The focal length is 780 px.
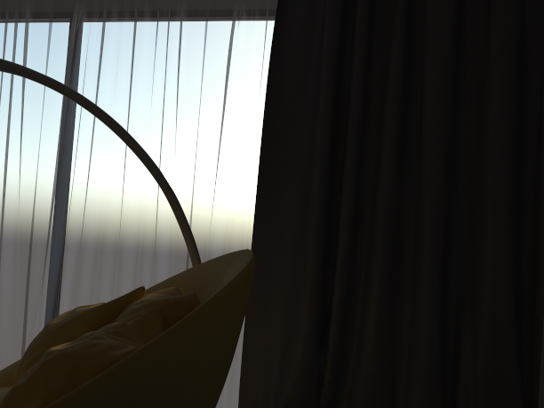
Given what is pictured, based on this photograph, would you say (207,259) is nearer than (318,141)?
No

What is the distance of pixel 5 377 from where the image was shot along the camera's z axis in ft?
10.6

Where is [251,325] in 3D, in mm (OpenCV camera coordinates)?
(-111, 658, 4233)

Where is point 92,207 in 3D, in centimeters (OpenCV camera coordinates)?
(-111, 3, 505)

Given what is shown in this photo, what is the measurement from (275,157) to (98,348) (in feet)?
7.48

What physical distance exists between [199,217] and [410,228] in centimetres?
137

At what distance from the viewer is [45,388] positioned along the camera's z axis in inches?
85.6

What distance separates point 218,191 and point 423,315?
4.90 feet

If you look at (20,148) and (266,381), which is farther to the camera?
(20,148)

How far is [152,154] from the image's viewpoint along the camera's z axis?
16.3ft

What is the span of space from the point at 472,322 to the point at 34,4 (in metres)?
3.50

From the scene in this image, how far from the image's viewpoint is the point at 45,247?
5.20 meters

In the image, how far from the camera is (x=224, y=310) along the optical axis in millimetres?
2280

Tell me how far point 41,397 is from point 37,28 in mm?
3684

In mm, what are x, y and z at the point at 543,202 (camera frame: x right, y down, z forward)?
(1342, -12, 3756)

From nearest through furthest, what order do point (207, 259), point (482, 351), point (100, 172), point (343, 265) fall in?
point (482, 351)
point (343, 265)
point (207, 259)
point (100, 172)

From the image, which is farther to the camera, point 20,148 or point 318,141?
point 20,148

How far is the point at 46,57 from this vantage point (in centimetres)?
531

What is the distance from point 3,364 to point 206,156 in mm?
1888

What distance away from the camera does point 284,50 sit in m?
4.36

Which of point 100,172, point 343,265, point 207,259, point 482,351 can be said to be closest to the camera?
point 482,351

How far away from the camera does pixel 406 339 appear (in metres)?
4.07

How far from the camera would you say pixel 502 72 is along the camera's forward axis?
3.86m
